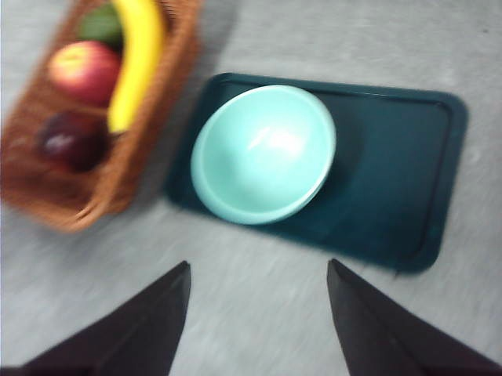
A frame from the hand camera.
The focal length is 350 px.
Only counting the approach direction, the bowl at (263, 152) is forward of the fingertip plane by 0.236 m.
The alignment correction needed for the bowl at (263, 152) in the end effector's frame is 0.006 m right and 0.023 m down.
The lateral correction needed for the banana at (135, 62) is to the left.
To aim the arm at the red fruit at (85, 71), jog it 0.188 m left and 0.049 m up.
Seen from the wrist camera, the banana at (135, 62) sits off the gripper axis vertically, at 0.059 m up.
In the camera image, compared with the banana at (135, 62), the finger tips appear lower.
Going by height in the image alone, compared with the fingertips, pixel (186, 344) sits lower.
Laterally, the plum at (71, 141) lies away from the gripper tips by 0.196 m left.
